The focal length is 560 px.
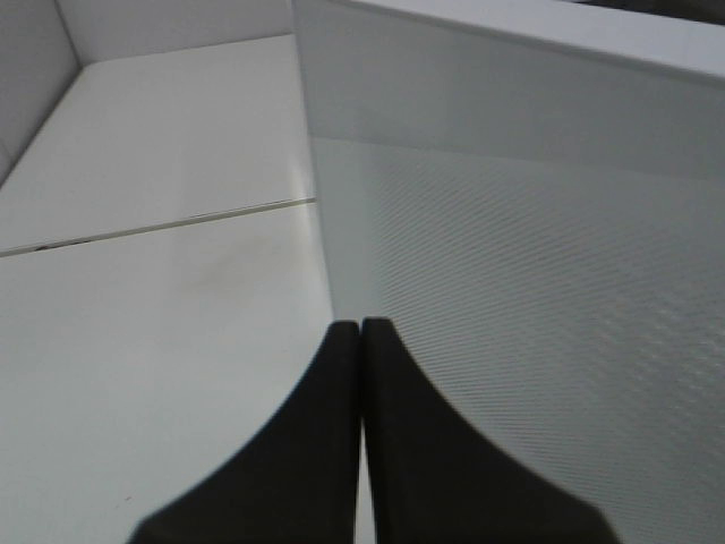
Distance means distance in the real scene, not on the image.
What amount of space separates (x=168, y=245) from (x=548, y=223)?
44.0 centimetres

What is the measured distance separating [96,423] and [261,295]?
15.3 centimetres

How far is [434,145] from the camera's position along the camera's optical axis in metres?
0.22

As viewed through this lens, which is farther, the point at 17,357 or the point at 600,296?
the point at 17,357

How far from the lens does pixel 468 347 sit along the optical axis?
0.837 ft

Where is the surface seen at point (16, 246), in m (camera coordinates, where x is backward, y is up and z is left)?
(-0.575, 0.001, 0.350)

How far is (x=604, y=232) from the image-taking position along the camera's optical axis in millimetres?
171

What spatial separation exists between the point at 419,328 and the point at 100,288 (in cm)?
34.2

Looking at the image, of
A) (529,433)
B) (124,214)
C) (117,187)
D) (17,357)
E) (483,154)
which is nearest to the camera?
(483,154)

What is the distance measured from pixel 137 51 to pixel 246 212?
0.63m

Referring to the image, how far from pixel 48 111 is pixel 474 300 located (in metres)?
0.85

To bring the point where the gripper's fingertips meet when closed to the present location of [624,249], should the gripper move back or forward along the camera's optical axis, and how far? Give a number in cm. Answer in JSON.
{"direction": "forward", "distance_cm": 4.7}

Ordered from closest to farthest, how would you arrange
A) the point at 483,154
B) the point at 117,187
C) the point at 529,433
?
the point at 483,154
the point at 529,433
the point at 117,187

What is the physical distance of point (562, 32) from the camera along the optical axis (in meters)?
0.16

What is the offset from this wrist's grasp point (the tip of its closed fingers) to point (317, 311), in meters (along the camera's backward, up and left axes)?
(-0.327, -0.020, 0.034)

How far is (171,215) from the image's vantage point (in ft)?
1.95

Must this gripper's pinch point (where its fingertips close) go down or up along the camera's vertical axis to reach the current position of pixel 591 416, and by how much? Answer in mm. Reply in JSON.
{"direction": "down", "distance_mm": 31}

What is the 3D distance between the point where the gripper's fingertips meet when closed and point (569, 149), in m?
0.10

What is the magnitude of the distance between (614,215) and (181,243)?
45.9cm

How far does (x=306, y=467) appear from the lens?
6.8cm

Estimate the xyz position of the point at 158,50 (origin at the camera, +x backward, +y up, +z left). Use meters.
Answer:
(-1.046, 0.365, 0.376)

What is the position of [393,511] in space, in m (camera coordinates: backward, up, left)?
(-0.060, -0.028, -0.004)

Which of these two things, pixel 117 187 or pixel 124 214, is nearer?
pixel 124 214

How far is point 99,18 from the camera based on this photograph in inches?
38.91

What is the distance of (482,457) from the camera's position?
7.0 cm

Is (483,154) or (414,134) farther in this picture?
(414,134)

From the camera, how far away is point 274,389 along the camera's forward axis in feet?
1.26
